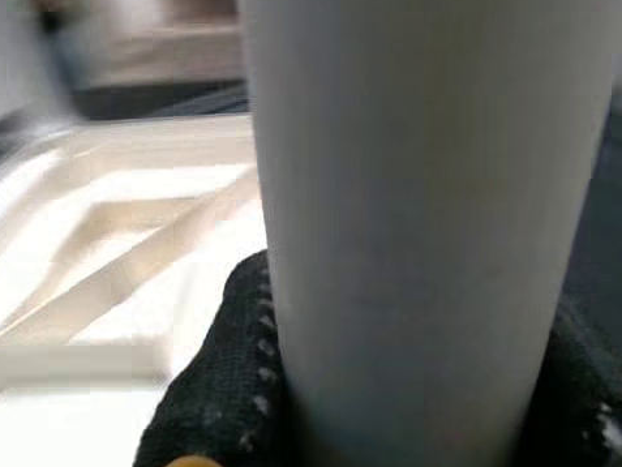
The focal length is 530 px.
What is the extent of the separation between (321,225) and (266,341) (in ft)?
0.071

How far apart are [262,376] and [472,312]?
26 millimetres

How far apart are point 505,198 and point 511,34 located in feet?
0.048

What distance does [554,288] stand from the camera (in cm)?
5.4

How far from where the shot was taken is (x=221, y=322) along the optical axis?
0.069 metres

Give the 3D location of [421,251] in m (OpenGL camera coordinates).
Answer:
(0.011, -0.002, -0.049)

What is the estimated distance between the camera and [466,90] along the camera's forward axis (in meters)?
0.045

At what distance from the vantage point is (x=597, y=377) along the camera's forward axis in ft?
0.193

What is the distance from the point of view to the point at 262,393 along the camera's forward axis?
0.200 feet

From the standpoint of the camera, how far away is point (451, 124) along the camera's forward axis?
1.82 inches

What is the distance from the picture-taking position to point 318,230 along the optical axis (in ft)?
0.168

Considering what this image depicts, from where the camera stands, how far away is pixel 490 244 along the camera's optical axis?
0.049 metres

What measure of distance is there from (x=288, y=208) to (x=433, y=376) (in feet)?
0.074

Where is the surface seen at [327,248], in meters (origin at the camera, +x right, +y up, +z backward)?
(0.002, -0.001, -0.051)

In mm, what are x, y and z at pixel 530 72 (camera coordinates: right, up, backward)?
(19, 14, -45)

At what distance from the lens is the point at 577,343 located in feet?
0.209
